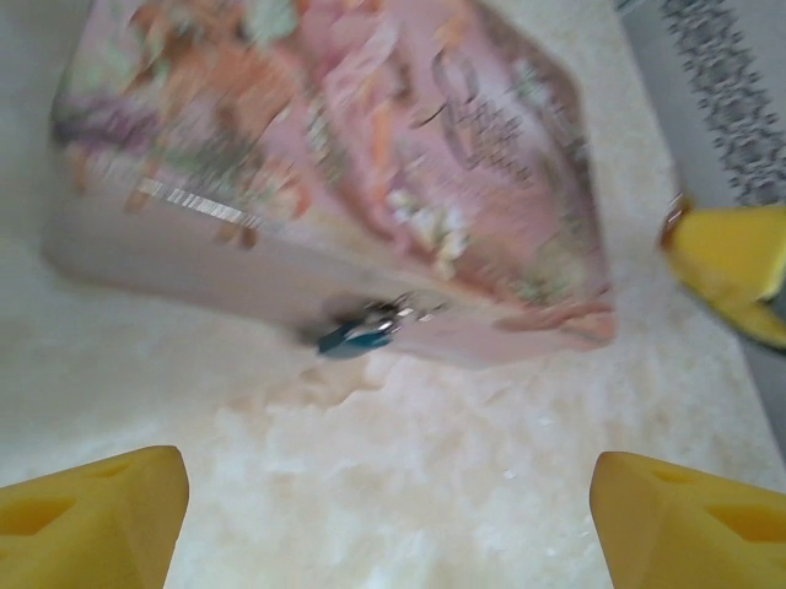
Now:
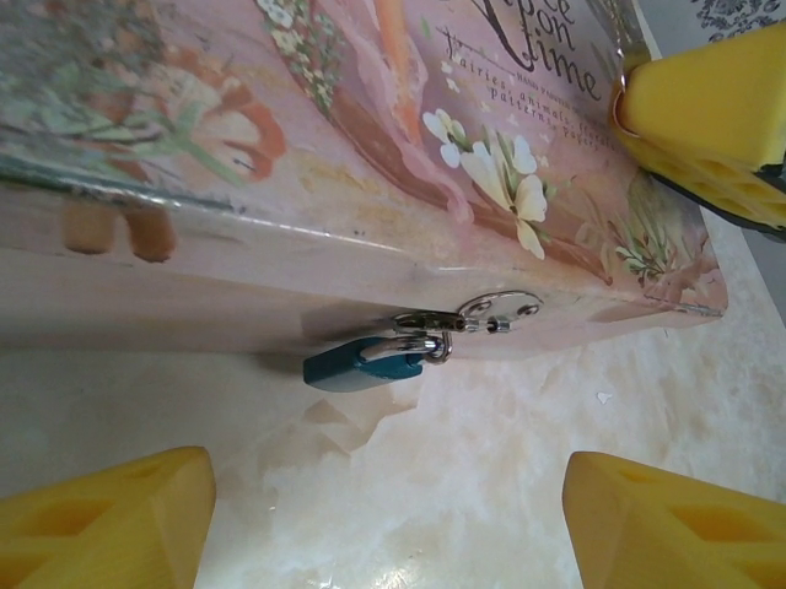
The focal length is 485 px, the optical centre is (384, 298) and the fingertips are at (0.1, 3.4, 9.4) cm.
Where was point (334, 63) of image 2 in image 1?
[341, 166]
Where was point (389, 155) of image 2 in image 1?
[363, 213]
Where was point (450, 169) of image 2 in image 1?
[399, 223]
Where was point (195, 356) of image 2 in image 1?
[244, 318]
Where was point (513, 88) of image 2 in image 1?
[458, 178]
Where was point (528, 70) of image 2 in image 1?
[471, 167]
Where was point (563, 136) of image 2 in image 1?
[490, 209]
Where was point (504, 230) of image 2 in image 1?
[425, 259]
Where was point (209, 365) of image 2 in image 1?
[249, 326]
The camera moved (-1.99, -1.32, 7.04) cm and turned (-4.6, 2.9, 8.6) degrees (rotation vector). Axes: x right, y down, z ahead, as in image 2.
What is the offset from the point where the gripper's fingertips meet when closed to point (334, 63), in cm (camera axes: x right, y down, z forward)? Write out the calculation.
In image 1: (341, 166)
Lens distortion: small
Corrected for the turn = (341, 166) rotated by (4.6, -2.9, -8.6) degrees = (292, 132)
Parallax in y = 132 − 63 = 69 px
Pixels from centre = 132 − 298 = -166 px
Depth = (focal length × move down − pixels from centre × move ahead) / parallax = (485 × (-1.32) − (-166) × 7.04) / 69 = (-640.2 − (-1168.64)) / 69 = 528.44 / 69 = 7.7 cm
Right of the camera = (x − centre x) × depth / focal length = (334 − 384) × 7.7 / 485 = -0.8 cm
Down from the camera = (y − centre y) × depth / focal length = (63 − 298) × 7.7 / 485 = -3.7 cm
From the fingertips = (right, down, depth) − fingertips = (-0.8, -3.7, 7.7) − (0.1, 3.4, 9.4) = (-0.9, -7.1, -1.7) cm
Between the fingers? no
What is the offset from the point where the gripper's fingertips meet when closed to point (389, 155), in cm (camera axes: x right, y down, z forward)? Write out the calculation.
In image 1: (363, 213)
Lens distortion: small
Corrected for the turn = (363, 213) rotated by (4.6, -2.9, -8.6) degrees = (322, 178)
Parallax in x = 322 − 389 = -67 px
Pixels from centre = 322 − 384 = -62 px
Depth = (focal length × move right − pixels from centre × move ahead) / parallax = (485 × (-1.99) − (-62) × 7.04) / (-67) = (-965.15 − (-436.48)) / (-67) = -528.67 / (-67) = 7.9 cm
Right of the camera = (x − centre x) × depth / focal length = (389 − 384) × 7.9 / 485 = 0.1 cm
Down from the camera = (y − centre y) × depth / focal length = (155 − 298) × 7.9 / 485 = -2.3 cm
From the fingertips = (right, down, depth) − fingertips = (0.1, -2.3, 7.9) − (0.1, 3.4, 9.4) = (0.0, -5.7, -1.5) cm
Between the fingers? no
